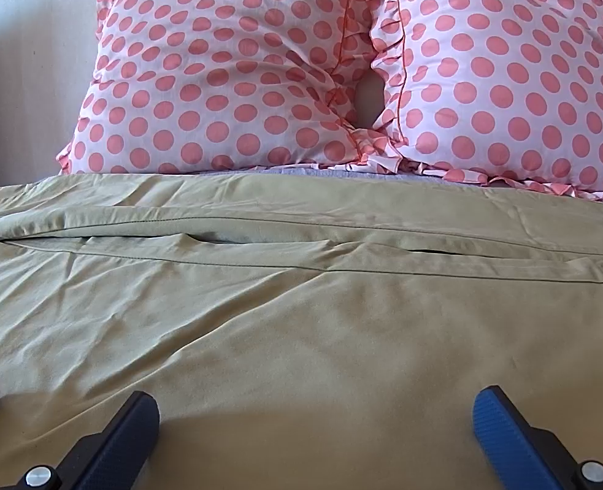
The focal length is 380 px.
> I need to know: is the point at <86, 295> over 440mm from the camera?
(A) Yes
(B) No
B
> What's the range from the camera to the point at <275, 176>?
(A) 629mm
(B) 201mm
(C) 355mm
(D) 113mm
C
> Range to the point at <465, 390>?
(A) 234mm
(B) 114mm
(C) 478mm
B
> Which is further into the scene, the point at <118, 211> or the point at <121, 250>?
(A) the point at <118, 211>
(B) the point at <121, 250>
A
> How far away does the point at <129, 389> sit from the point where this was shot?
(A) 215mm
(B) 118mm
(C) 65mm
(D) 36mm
B
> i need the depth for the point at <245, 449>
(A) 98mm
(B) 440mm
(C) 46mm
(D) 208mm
A
